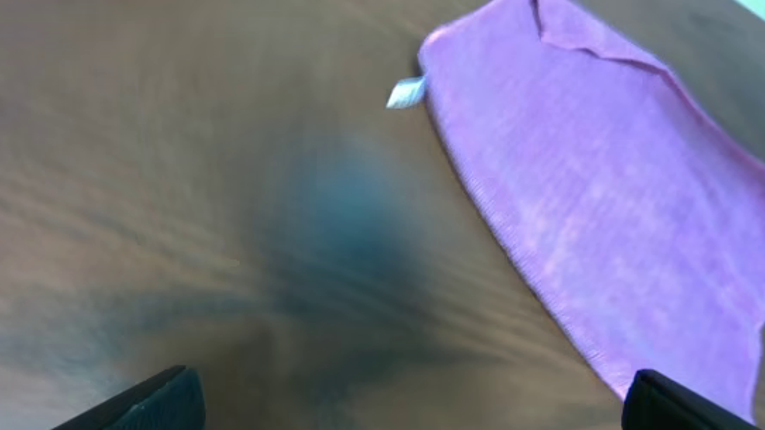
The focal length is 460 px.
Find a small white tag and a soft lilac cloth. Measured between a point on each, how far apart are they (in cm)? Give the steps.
Small white tag: pixel (407, 95), depth ≈ 27.2 cm
Soft lilac cloth: pixel (645, 220), depth ≈ 32.3 cm
Difference in the image plane ≈ 18.4 cm
Depth difference = 32.3 - 27.2 = 5.1 cm
Total distance = sqrt(difference in the image plane^2 + depth difference^2) = sqrt(18.4^2 + 5.1^2) = 19.1 cm
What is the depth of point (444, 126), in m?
0.27
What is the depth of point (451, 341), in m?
0.22
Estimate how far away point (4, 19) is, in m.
0.19
